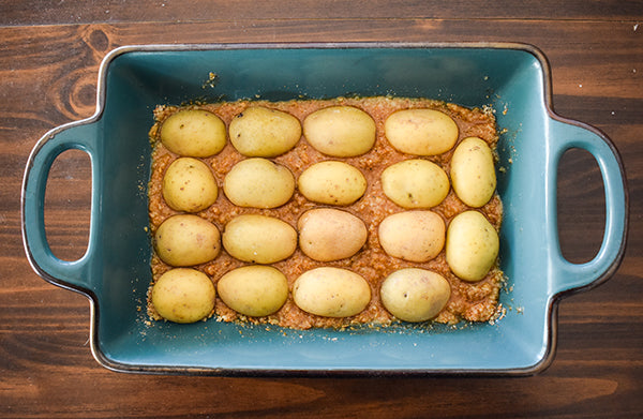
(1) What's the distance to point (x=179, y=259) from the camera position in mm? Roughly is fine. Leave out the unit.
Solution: 484
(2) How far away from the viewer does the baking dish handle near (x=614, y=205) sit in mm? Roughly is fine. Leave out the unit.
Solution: 427
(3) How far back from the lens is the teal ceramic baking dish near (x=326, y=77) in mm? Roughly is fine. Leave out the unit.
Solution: 480
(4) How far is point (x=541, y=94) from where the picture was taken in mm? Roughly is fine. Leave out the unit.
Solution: 452
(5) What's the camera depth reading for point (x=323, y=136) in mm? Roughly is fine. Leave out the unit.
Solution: 486
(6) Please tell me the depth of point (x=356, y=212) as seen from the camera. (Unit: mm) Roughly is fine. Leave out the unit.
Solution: 496
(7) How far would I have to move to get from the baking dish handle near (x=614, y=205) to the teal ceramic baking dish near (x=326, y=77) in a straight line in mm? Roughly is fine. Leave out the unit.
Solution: 196
